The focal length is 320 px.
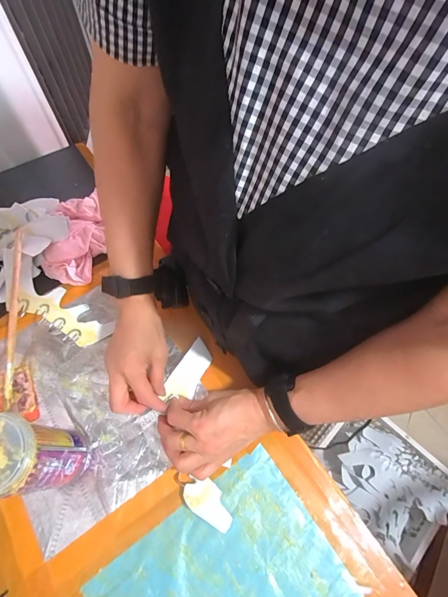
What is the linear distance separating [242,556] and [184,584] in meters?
0.065

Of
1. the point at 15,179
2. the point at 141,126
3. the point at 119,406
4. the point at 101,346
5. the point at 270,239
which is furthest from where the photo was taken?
the point at 15,179

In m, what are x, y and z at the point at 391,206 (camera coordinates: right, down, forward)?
(0.088, -0.048, 0.165)

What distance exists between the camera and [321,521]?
35.6cm

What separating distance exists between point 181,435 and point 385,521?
705 mm

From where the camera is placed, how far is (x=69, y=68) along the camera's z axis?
87.9 centimetres

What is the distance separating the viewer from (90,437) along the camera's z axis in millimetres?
402

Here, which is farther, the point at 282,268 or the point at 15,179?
the point at 15,179

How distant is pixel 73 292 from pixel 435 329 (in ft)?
1.589

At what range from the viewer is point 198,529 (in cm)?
35.2

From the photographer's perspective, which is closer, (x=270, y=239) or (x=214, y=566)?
(x=270, y=239)

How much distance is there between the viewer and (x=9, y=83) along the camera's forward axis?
0.657 meters

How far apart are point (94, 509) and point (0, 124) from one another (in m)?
0.780

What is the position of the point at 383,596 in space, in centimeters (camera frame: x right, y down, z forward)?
(16.4, 30.5, 32.3)

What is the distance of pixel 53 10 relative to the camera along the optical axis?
0.805m

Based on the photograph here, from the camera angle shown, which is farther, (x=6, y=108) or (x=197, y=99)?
(x=6, y=108)

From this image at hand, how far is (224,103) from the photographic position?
7.00 inches

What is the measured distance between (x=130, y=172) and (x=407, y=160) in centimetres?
26.1

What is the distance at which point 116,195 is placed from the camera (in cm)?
32.8

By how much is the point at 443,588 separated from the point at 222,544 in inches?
29.33

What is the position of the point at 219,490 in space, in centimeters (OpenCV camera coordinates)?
(-0.5, 22.0, 36.2)

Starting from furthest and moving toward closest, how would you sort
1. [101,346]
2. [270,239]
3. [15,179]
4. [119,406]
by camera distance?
[15,179] > [101,346] > [119,406] > [270,239]

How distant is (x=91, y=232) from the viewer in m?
0.539
